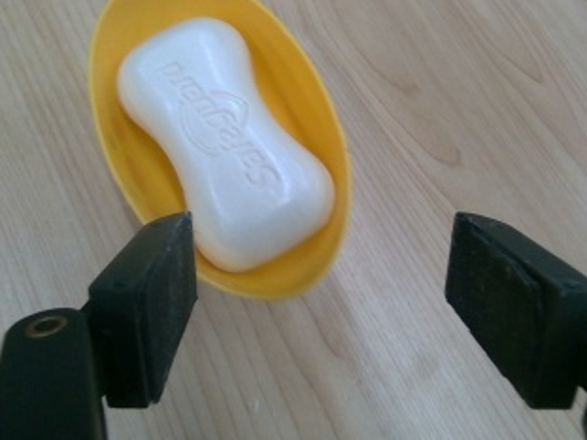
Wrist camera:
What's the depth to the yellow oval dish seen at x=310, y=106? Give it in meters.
0.144 m

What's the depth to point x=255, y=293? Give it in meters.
0.136 m

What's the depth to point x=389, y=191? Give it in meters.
0.190 m

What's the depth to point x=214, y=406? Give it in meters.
0.166 m

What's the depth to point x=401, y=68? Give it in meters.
0.205 m

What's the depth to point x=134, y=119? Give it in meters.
0.143 m

